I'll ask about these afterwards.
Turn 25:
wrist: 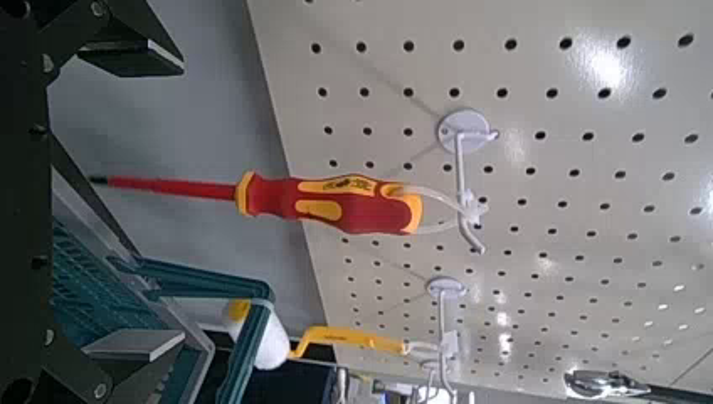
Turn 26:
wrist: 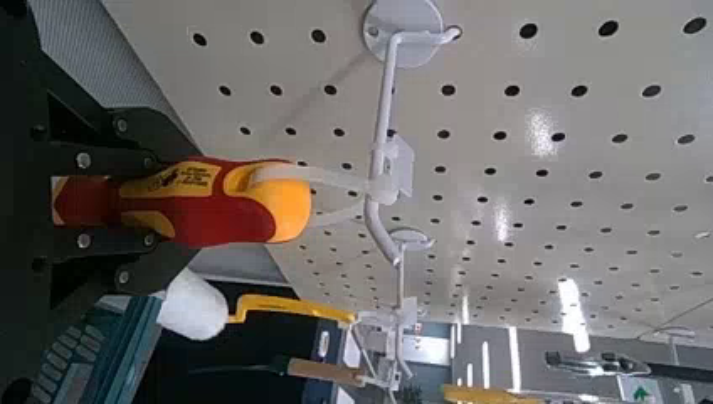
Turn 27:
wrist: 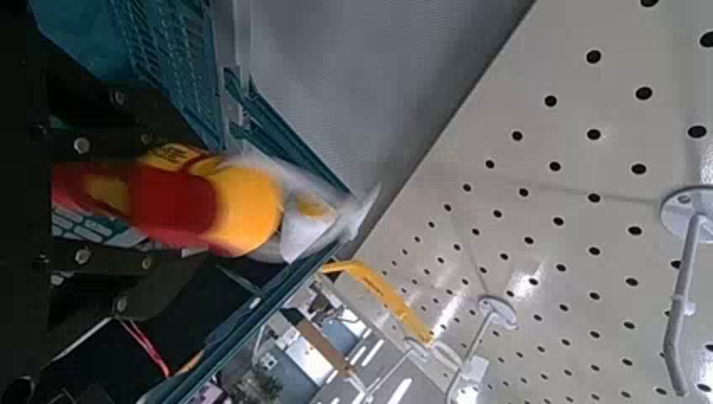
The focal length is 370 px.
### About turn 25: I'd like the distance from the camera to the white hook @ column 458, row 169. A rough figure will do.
0.22m

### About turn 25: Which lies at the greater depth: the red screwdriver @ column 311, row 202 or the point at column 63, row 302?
the point at column 63, row 302

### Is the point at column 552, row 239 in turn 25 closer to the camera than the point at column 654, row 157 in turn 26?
no

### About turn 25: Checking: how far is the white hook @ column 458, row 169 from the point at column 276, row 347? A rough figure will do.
0.24m

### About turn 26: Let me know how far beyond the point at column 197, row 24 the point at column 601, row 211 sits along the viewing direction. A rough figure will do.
0.07m

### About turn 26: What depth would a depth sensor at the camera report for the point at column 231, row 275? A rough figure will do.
0.51m

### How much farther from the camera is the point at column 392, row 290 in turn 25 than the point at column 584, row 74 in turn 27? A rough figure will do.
0.20m

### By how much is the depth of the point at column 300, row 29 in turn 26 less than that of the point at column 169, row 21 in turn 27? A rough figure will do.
0.08m

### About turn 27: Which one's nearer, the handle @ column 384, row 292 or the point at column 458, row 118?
the point at column 458, row 118

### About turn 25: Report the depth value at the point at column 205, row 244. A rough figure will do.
0.44m

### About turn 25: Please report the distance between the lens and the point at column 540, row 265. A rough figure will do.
0.32m

